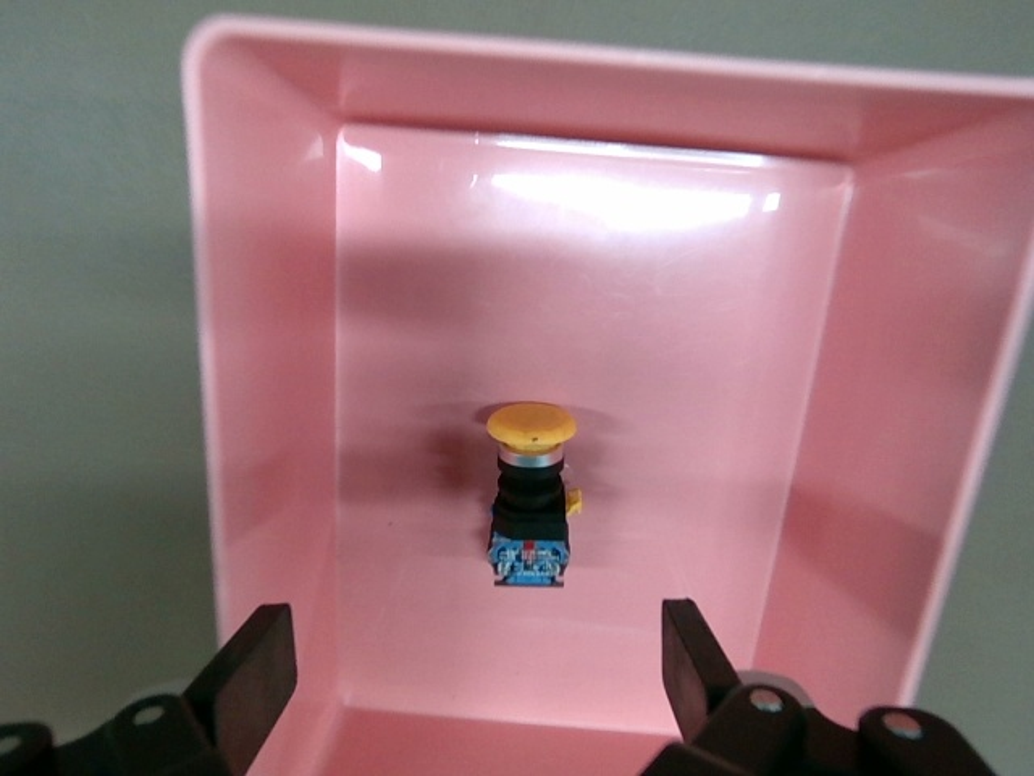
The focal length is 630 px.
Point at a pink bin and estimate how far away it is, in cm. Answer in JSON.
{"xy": [763, 265], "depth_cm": 27.3}
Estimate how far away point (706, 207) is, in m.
0.267
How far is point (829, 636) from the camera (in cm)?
26.1
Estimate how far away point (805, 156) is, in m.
0.254
